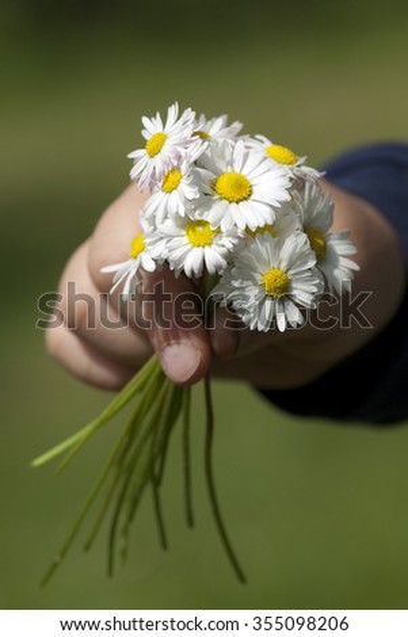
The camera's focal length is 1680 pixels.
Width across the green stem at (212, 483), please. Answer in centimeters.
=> About 0.2 cm across.
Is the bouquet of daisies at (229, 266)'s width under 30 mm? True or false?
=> False.
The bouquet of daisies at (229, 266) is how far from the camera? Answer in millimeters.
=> Roughly 415 mm.
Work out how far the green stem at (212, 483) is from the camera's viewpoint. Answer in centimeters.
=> The green stem at (212, 483) sits about 47.2 cm away.
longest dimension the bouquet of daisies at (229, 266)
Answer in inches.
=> close to 4.5 in
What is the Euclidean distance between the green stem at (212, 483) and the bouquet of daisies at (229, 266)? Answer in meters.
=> Close to 0.082 m.
